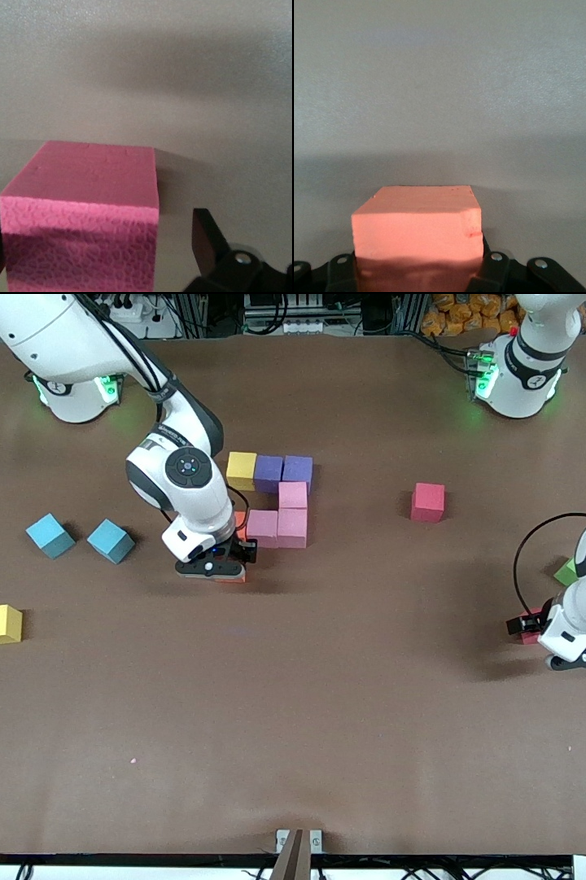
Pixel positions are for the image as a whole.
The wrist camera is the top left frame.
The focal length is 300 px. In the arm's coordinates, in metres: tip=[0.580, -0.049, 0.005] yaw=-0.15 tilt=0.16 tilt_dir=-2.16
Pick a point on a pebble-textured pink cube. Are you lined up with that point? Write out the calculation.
Pebble-textured pink cube: at (83, 220)
Spot straight below the gripper: (108, 212)
Offset right in the image ≈ -0.001 m
Offset up in the image ≈ 0.033 m, after correcting for the viewing angle (in raw pixels, the point is below the landing spot)
Image right, in the arm's axes = (cos(yaw), sin(yaw)) = (cos(-0.15), sin(-0.15)) = (0.989, -0.149)
Image up, in the arm's axes = (-sin(yaw), cos(yaw)) = (0.149, 0.989)
Move = offset right × image right + offset up × image up = -0.001 × (0.989, -0.149) + 0.033 × (0.149, 0.989) = (0.004, 0.033) m
Goal = tip + move = (0.580, -0.049) + (0.004, 0.033) = (0.584, -0.016) m
Length of the move = √(0.004² + 0.033²) = 0.033 m
Lined up (within 0.02 m)? 0.033 ≥ 0.02, so no
